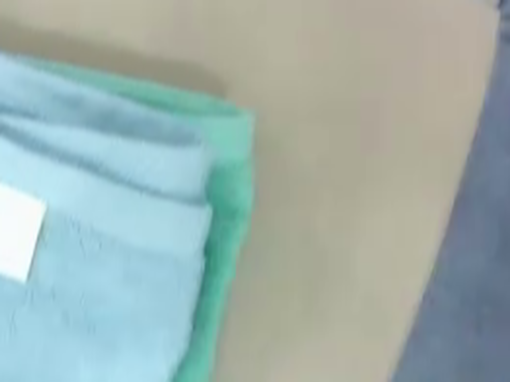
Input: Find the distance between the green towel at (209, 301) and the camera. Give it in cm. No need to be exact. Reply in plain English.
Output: About 28 centimetres from the camera.
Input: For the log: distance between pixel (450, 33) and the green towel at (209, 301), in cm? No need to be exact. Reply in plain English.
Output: Somewhere around 16 centimetres.
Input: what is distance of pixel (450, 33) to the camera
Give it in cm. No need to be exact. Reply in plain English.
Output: It's about 31 centimetres away.
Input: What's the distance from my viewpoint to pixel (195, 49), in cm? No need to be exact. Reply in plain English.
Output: It's 29 centimetres away.
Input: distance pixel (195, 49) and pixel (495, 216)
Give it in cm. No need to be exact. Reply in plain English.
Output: About 120 centimetres apart.
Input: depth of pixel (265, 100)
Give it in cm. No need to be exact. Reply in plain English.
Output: It's about 30 centimetres away.
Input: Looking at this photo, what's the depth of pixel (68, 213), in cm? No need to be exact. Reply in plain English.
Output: The depth is 26 centimetres.
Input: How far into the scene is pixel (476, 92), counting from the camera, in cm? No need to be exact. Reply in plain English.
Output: Approximately 32 centimetres.
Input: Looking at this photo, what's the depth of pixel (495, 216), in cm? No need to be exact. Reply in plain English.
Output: That's 137 centimetres.
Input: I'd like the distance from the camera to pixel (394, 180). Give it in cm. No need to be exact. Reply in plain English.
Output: It's 32 centimetres away.
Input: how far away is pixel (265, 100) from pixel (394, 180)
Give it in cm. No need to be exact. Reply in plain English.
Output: They're about 7 centimetres apart.
